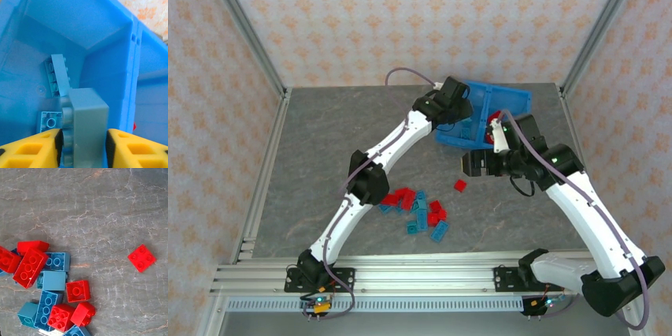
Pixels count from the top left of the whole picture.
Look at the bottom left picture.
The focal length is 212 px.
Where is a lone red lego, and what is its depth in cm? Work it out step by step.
Position in the image: (141, 258)
Opposite edges: (134, 249), (149, 267)
Span in pixels = sqrt((149 - 134)**2 + (267 - 249)**2) = 23 px
Actual span ~ 3.4 cm
Distance = focal length * actual span / span in pixels = 212 * 3.4 / 23 = 31.3 cm
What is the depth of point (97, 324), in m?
0.344
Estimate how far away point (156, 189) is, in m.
0.346
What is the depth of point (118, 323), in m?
0.334
